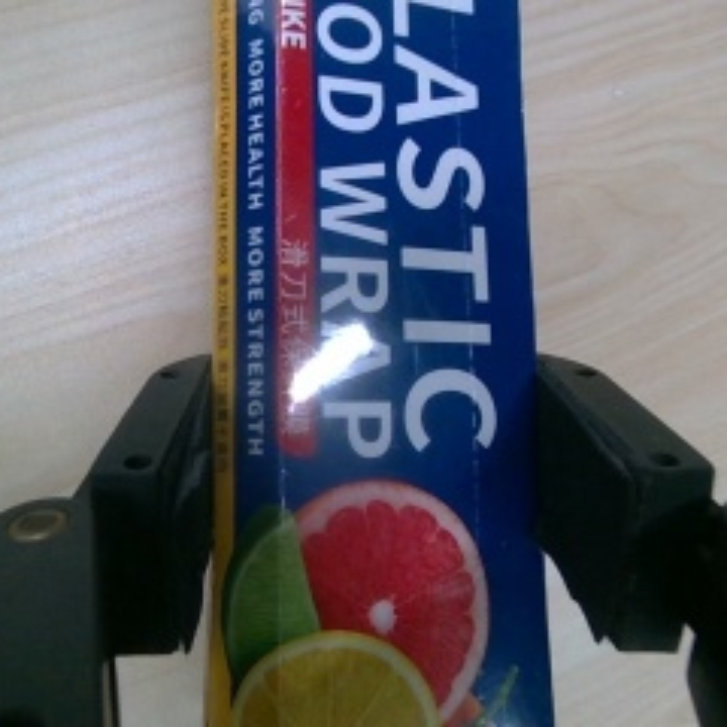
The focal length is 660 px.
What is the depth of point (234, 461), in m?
0.09
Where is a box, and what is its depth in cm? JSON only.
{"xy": [377, 619], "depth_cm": 8.2}
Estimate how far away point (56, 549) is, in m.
0.07
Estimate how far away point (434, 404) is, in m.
0.09
